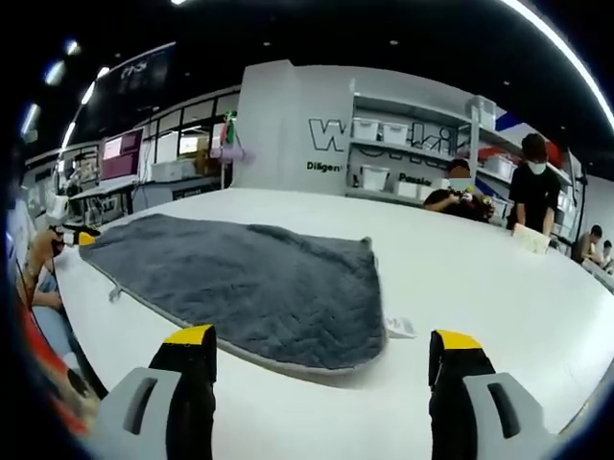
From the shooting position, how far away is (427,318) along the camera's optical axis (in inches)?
8.44

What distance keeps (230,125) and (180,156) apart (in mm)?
1146

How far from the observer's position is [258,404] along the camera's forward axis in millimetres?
108

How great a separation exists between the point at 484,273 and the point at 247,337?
46.0 centimetres

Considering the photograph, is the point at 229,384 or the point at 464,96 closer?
the point at 229,384

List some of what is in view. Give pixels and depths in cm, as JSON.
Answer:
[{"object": "white desk", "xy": [460, 278], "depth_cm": 31.1}]

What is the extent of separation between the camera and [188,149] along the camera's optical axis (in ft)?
11.726

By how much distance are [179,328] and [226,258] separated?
161mm

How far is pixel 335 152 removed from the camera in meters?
2.656

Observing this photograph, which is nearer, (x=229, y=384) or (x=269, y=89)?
(x=229, y=384)

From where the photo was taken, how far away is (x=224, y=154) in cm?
214.5

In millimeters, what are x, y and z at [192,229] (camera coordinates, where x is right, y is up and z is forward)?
(-304, 23, 424)

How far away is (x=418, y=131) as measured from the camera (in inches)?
91.36

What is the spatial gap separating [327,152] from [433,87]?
78.41 inches

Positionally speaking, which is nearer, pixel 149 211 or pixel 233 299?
pixel 233 299

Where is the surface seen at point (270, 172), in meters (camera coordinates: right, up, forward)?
(-0.703, 0.980, 2.795)

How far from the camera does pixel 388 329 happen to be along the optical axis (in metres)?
0.200

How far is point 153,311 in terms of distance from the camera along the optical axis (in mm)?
172
